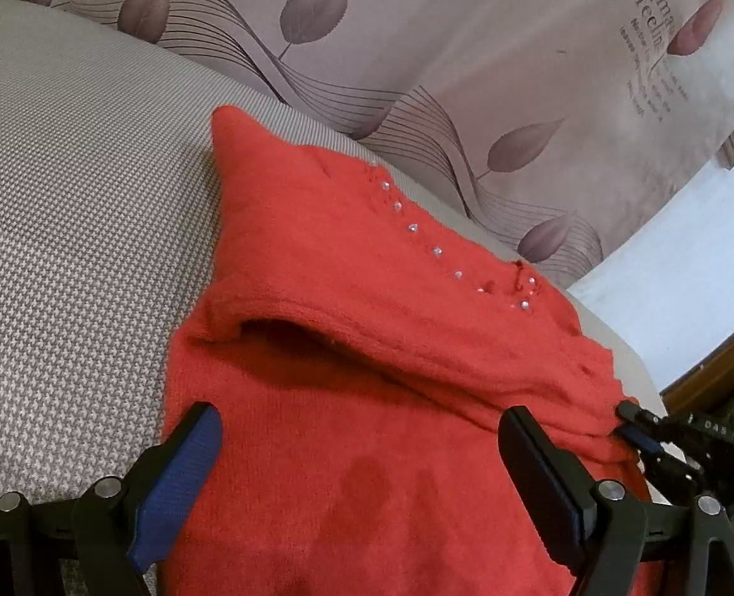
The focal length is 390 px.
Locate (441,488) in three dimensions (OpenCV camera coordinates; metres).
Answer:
(0.033, 0.084, 0.156)

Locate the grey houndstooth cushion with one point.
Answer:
(10, 252)

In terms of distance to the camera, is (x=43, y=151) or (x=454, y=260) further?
(x=454, y=260)

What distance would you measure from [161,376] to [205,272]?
0.189 ft

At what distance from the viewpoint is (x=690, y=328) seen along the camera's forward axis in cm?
58.0

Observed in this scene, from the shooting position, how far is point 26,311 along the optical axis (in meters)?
0.093

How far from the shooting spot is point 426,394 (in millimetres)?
181

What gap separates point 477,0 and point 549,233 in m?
0.288

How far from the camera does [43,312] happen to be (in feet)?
0.321

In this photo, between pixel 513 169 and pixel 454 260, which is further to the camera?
pixel 513 169

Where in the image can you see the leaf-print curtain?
(421, 31)

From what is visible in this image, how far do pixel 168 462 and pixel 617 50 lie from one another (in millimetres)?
426

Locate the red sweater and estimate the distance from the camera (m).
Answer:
(357, 442), 0.147 m

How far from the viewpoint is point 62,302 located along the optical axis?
105 mm

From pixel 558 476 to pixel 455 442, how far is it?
0.106 m

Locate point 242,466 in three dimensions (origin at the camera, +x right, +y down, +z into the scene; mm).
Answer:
(-41, 56, 115)

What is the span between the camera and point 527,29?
26.0 cm

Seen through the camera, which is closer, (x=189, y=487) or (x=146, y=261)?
(x=189, y=487)

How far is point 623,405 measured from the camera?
284 mm

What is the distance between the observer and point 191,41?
0.279 metres
